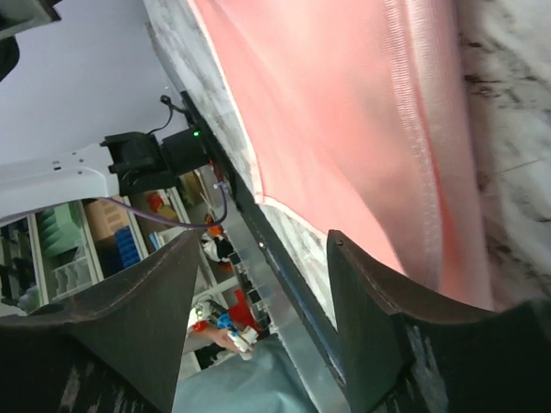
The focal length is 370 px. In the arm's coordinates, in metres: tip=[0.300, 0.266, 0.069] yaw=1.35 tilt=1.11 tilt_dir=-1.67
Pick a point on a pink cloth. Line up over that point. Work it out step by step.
Pink cloth: pixel (349, 84)
Spot straight below the gripper: (364, 190)
Offset right in the picture ≈ -0.022 m
Offset up in the picture ≈ 0.042 m
Picture right, in the arm's axes = (cos(yaw), sin(yaw)) = (cos(1.35), sin(1.35)) = (0.219, 0.976)
Picture up, in the arm's axes = (-sin(yaw), cos(yaw)) = (-0.976, 0.219)
Move = offset right * picture right + offset up * picture up = -0.022 * (0.219, 0.976) + 0.042 * (-0.976, 0.219) = (-0.046, -0.012) m
New position = tip + move = (0.300, 0.266) + (-0.046, -0.012) = (0.254, 0.254) m
Length of the move = sqrt((-0.046)^2 + (-0.012)^2) = 0.048 m
Lined up already (within 0.02 m)? 0.048 >= 0.02, so no
